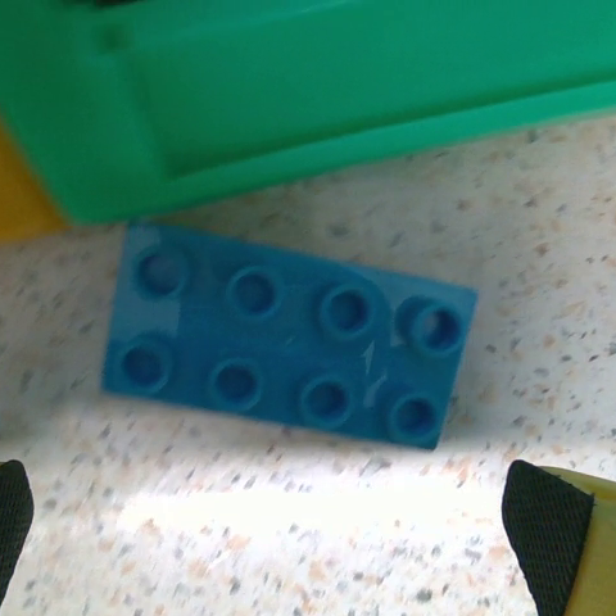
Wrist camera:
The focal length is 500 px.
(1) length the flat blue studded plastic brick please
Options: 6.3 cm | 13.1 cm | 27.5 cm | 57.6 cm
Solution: 6.3 cm
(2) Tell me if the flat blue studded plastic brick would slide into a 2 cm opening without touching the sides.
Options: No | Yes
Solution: No
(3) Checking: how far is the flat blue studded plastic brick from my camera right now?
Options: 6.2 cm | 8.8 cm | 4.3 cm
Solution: 8.8 cm
